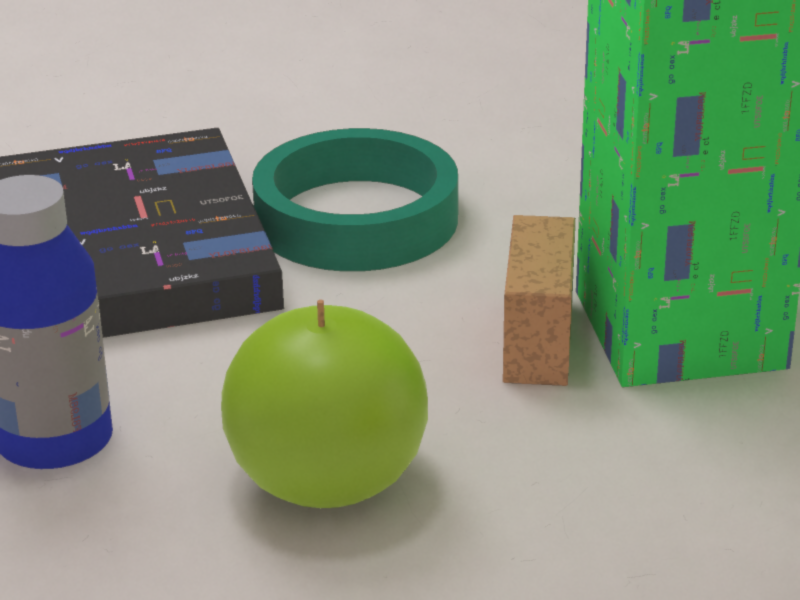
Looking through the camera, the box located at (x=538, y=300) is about 74.1 centimeters away.
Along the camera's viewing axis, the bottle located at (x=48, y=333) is 68.8 centimeters out.
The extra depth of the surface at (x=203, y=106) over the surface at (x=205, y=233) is 15.7 centimeters.
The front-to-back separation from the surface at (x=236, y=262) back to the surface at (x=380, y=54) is 23.1 centimeters.
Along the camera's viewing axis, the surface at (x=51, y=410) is 70.5 centimeters out.
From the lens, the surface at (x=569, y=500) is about 69.8 centimeters away.
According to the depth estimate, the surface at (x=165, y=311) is 79.8 centimeters from the camera.
